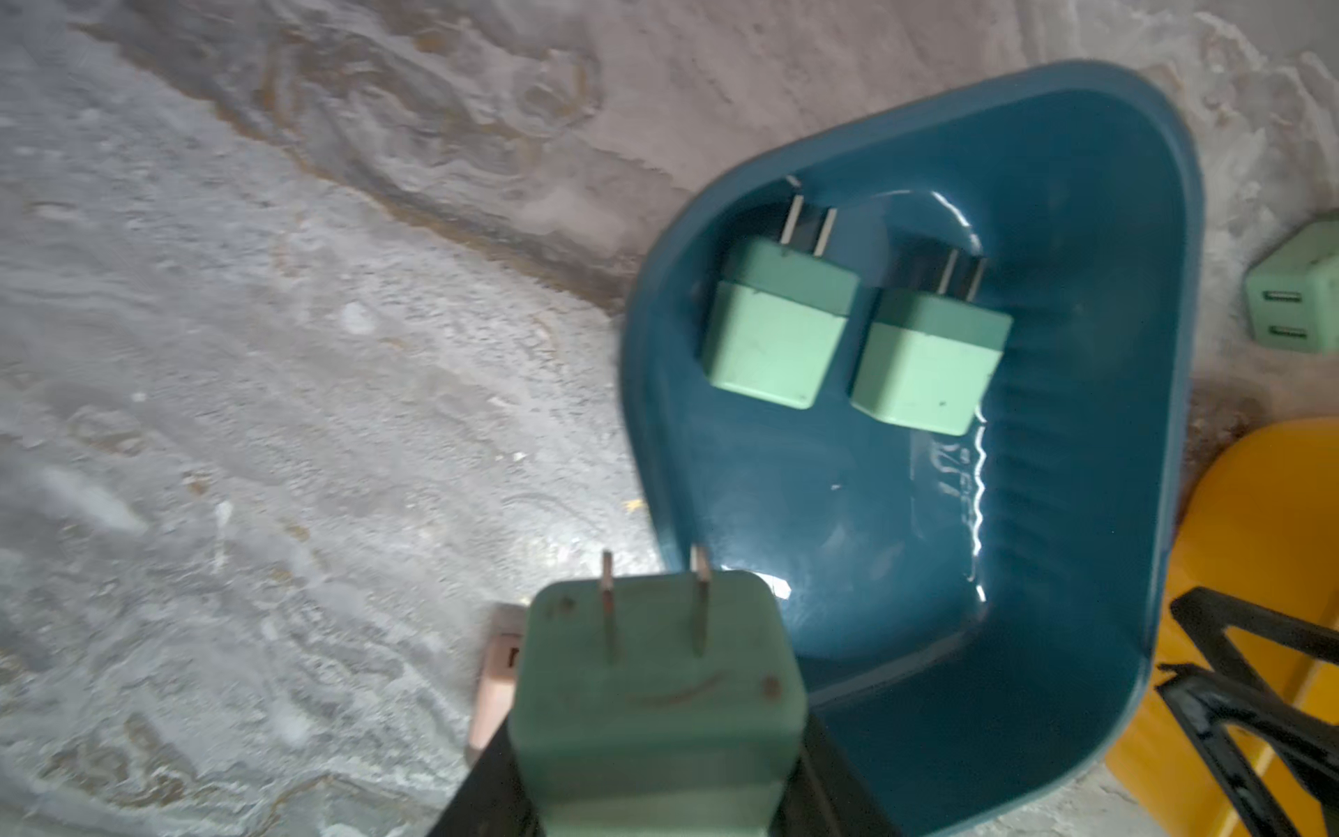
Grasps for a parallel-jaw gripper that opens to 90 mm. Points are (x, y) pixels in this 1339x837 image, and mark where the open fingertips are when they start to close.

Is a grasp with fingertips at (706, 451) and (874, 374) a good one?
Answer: No

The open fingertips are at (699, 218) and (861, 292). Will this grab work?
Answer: No

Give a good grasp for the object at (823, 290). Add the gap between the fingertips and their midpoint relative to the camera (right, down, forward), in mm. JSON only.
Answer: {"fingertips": [[735, 431], [855, 236]], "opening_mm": 78, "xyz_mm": [49, -30, 173]}

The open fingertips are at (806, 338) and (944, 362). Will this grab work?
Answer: No

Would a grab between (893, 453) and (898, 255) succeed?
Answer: Yes

